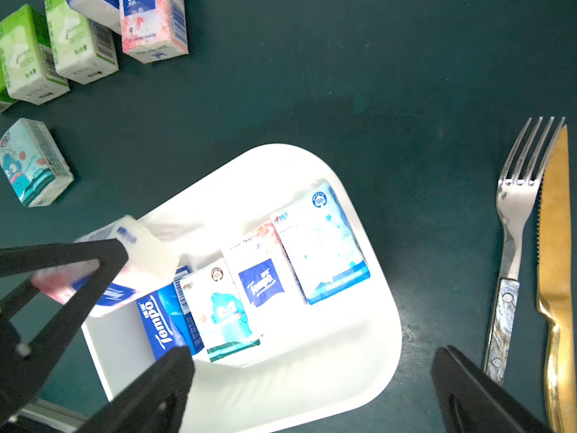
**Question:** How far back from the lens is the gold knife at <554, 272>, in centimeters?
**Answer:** approx. 18 cm

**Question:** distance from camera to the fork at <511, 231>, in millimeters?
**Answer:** approx. 182 mm

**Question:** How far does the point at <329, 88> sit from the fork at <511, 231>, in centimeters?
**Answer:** approx. 17 cm

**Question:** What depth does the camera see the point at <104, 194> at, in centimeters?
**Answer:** approx. 30 cm

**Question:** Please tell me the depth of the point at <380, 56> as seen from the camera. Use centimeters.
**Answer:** approx. 21 cm

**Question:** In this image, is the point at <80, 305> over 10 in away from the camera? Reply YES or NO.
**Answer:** NO

